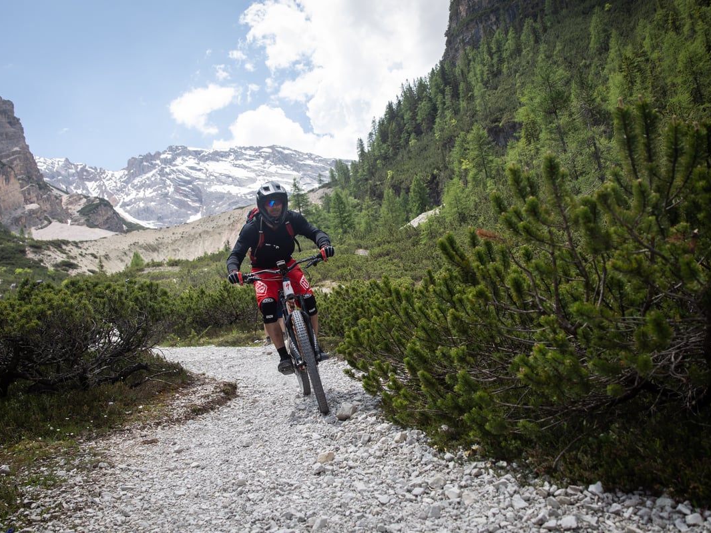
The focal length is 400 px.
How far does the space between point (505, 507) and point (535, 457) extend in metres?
0.51

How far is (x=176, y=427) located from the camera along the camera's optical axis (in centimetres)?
546

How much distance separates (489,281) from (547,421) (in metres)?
1.19

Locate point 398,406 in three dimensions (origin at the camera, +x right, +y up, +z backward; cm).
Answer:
(40, -132, -379)

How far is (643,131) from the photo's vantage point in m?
2.55

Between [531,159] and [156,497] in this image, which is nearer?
[156,497]

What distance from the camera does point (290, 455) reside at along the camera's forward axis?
411 cm

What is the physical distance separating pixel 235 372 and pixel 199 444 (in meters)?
4.28

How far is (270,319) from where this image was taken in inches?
213

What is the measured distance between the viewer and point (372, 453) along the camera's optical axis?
3772 millimetres

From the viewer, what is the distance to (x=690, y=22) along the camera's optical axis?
155ft

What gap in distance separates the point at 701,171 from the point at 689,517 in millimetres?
1846

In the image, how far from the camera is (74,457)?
13.7ft

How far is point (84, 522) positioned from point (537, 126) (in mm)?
53489

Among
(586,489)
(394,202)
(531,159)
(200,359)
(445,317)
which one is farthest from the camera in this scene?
(394,202)

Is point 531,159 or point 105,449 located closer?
point 105,449

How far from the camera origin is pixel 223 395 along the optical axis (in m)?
6.78

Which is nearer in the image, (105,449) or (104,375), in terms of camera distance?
(105,449)

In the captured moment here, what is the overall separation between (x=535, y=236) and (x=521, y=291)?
0.48 metres

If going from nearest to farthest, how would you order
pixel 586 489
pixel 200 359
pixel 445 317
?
pixel 586 489, pixel 445 317, pixel 200 359

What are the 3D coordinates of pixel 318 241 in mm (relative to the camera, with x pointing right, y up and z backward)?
(-542, 365, -5776)

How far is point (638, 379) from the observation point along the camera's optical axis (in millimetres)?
2825

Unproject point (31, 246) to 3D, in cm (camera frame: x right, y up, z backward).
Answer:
(-5738, 355, -6979)
